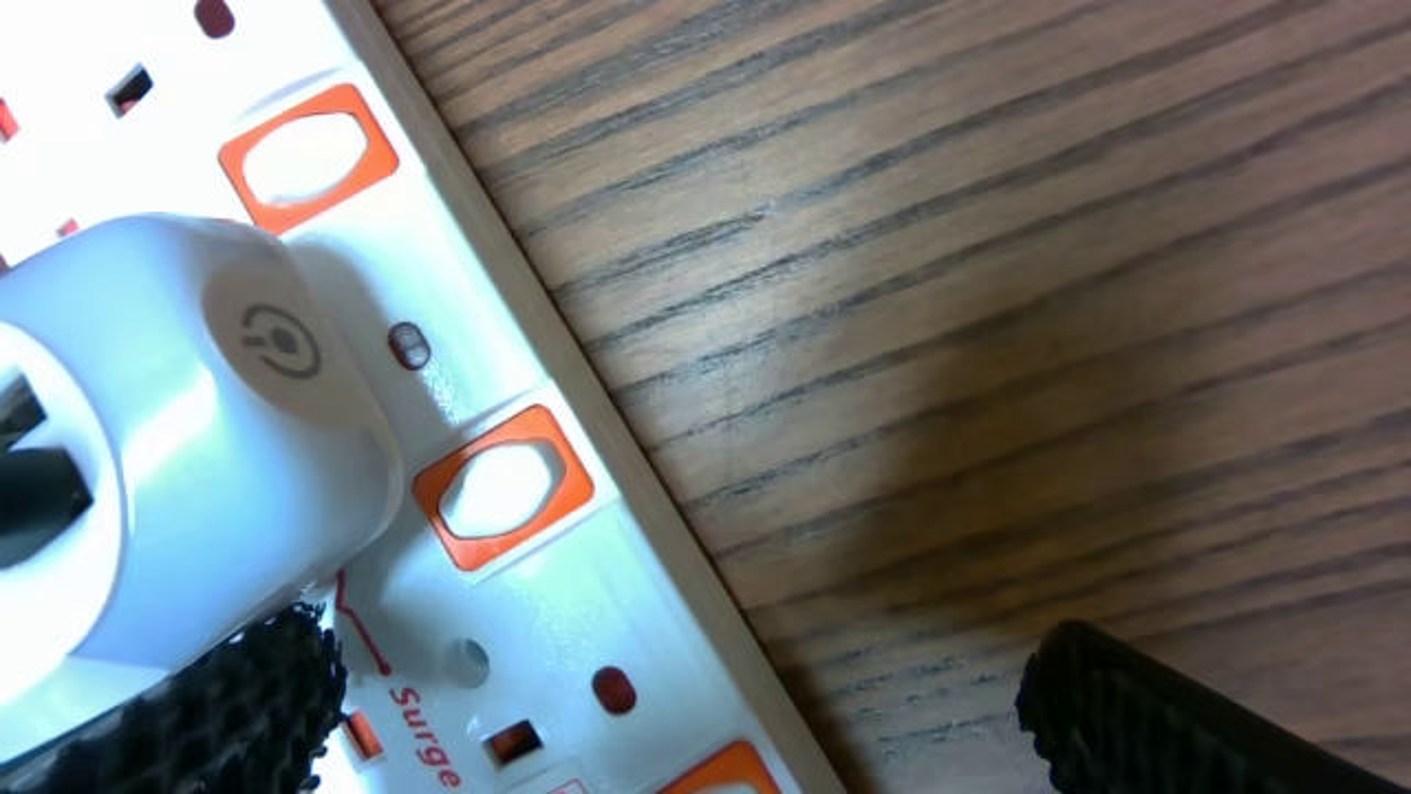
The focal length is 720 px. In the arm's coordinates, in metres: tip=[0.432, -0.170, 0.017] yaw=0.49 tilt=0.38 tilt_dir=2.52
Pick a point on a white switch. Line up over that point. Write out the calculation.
White switch: at (508, 481)
Spot straight below the gripper: (700, 650)
Error right in the image ≈ -0.026 m
Error up in the image ≈ 0.023 m
Image right, in the arm's axes = (cos(yaw), sin(yaw)) = (cos(0.49), sin(0.49)) = (0.882, 0.471)
Image up, in the arm's axes = (-sin(yaw), cos(yaw)) = (-0.471, 0.882)
Move = error right · image right + error up · image up = -0.026 · (0.882, 0.471) + 0.023 · (-0.471, 0.882) = (-0.034, 0.008) m
New position = tip + move = (0.432, -0.170) + (-0.034, 0.008) = (0.398, -0.162) m
Distance to move = √((-0.034)² + 0.008²) = 0.035 m
Lined up before moving (within 0.02 m)? 0.035 ≥ 0.02, so no
